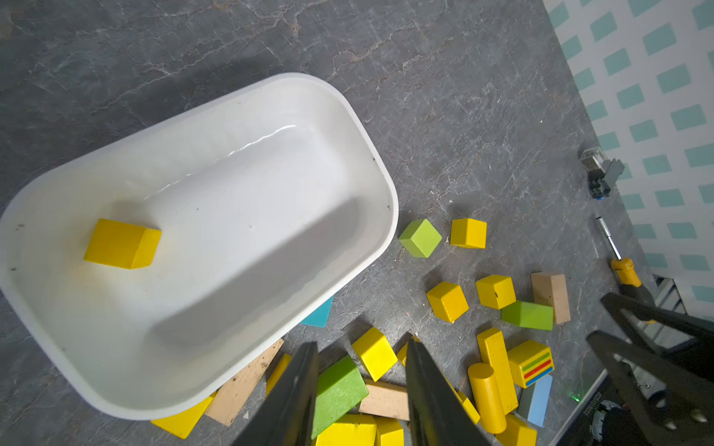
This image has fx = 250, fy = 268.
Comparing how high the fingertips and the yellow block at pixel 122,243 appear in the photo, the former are lower.
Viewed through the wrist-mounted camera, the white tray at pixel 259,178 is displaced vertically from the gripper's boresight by 8 millimetres up.
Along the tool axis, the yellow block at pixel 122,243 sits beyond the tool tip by 93 millimetres.
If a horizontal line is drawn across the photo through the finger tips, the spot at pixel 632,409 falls below it.
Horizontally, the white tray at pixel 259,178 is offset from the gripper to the left.
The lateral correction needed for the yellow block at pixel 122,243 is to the left.
